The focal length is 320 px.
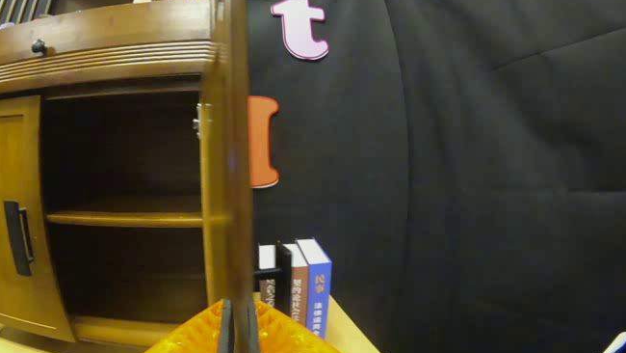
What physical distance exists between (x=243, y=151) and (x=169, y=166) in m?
0.727

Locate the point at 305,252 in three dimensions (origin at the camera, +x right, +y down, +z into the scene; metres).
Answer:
(-0.009, 0.161, 0.569)

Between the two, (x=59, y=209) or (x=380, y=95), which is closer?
(x=59, y=209)

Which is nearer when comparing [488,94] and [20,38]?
[20,38]

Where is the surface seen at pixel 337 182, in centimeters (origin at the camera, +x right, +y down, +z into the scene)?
(8.3, 2.4, 103.2)

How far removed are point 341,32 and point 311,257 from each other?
0.915m

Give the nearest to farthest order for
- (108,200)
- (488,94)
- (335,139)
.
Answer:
(108,200) < (488,94) < (335,139)

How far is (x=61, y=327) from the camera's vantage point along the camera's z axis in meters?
0.377

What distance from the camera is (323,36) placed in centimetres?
101.4

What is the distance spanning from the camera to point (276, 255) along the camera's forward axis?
57.2 cm

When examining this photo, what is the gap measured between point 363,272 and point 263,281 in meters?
0.637

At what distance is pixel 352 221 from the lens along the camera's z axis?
3.449ft

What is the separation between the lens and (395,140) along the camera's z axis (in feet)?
3.530

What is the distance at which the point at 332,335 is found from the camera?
0.670 meters

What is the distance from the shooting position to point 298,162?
99.4cm

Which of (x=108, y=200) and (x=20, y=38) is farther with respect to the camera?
(x=108, y=200)

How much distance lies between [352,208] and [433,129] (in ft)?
1.354

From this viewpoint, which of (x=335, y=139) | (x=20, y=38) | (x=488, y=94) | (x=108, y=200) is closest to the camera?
(x=20, y=38)

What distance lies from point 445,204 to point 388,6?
923mm

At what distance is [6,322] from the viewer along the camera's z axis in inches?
13.16

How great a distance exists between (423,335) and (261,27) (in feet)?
4.542

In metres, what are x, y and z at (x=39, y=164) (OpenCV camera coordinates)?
(-0.432, -0.015, 0.354)

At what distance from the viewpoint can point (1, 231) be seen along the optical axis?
0.329 m
